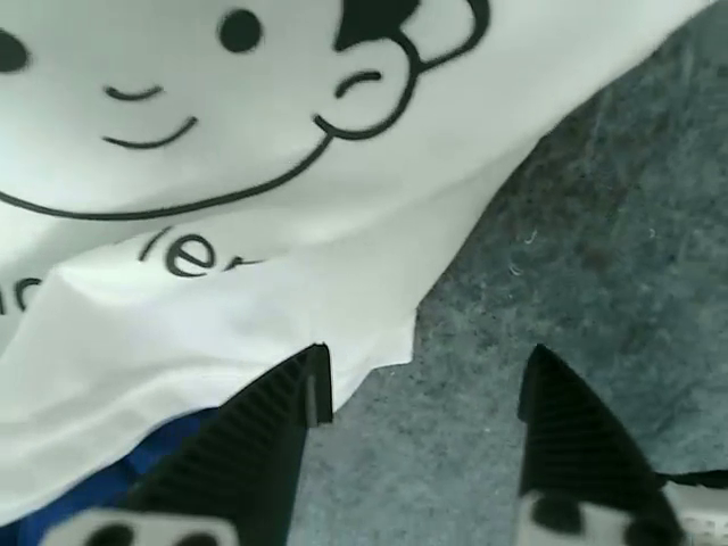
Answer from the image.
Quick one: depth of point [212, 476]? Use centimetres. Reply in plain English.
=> 8.8 cm or so.
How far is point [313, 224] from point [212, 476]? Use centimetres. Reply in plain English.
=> Just about 7.2 cm.
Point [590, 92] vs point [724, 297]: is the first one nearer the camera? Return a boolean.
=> true
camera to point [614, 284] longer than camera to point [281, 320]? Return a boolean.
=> true
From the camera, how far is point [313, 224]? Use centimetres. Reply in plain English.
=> Close to 14.0 cm.
